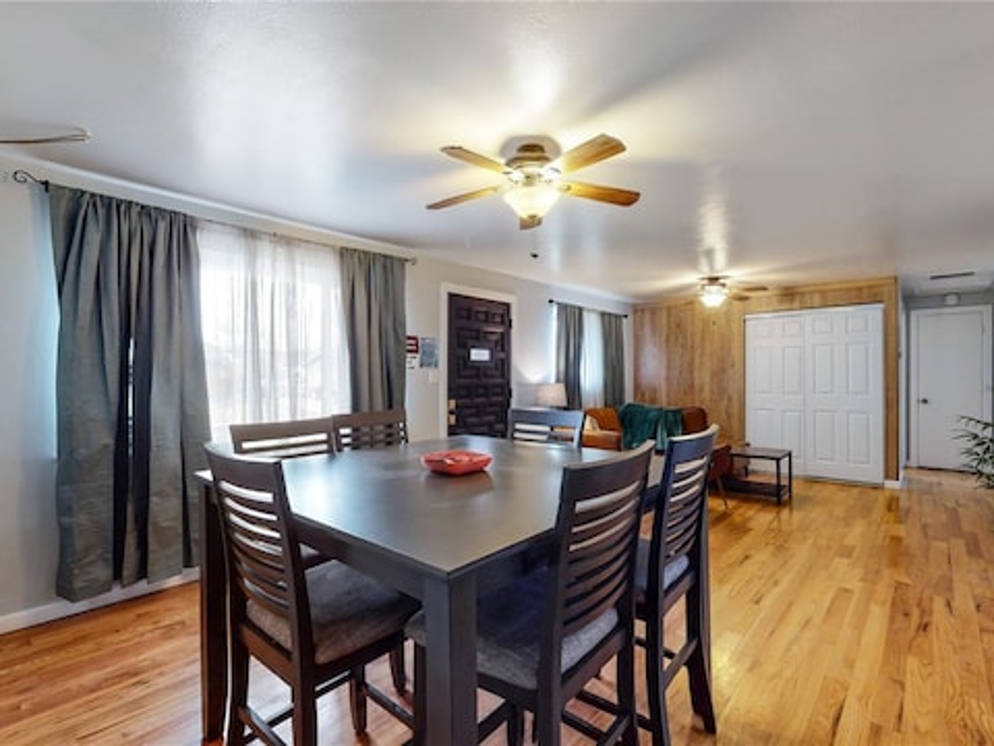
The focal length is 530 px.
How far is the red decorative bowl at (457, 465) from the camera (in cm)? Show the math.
Endpoints: (423, 463), (491, 463)
True span ≈ 23.8 cm
Span in pixels = 491 − 423 = 68 px
Distance = focal length × true span / span in pixels = 530 × 23.8 / 68 = 185.5 cm
